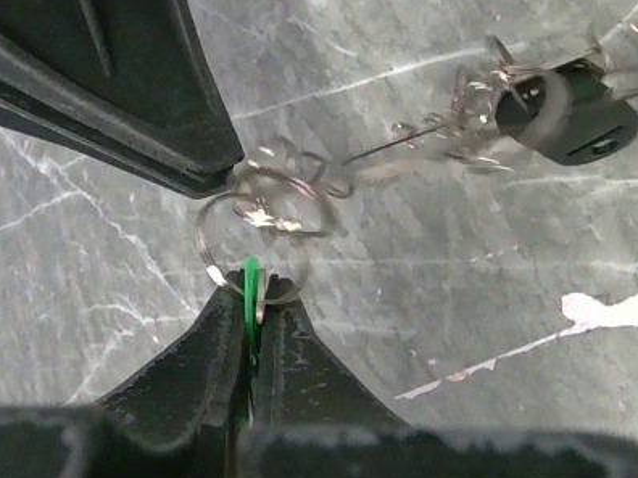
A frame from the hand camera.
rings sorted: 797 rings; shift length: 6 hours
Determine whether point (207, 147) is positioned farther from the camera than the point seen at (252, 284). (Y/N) Y.
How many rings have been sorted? 797 rings
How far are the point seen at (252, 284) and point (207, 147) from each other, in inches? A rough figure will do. About 2 inches.
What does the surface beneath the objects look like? It is a grey, marble-like surface with white veins.
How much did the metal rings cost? The photo can't tell me what the rings cost.
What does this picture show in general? Dark gripper jaws are near some thin metal rings and a bit of something green, with a black object at the upper right, over a grey veined surface.
